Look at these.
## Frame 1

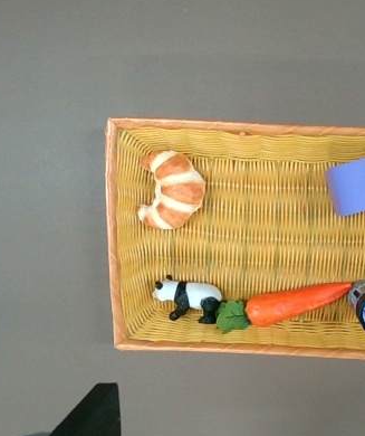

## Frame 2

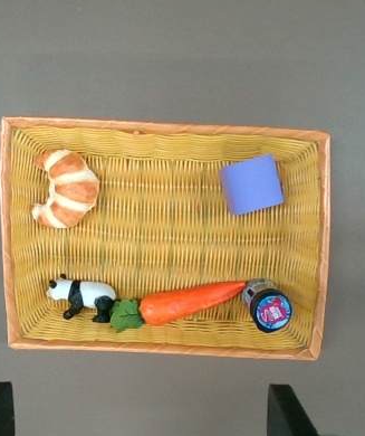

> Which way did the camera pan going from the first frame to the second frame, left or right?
right
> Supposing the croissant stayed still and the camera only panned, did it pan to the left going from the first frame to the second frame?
no
